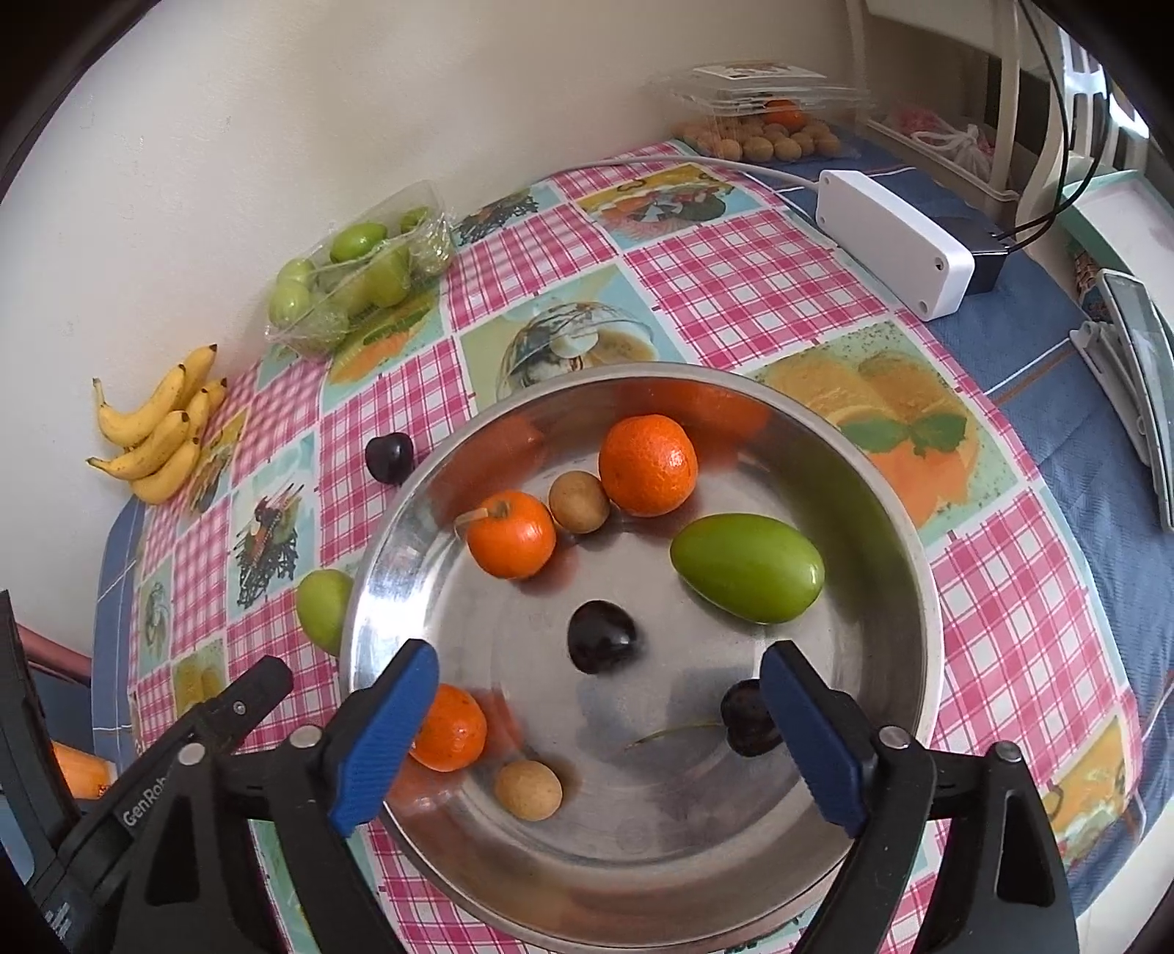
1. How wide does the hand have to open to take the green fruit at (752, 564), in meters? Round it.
0.04m
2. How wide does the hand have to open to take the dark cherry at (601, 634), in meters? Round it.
0.03m
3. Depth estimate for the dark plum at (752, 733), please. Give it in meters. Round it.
0.13m
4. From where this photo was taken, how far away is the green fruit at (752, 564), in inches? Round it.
6in
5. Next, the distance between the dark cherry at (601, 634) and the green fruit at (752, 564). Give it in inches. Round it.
2in
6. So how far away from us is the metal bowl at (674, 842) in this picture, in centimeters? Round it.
14cm
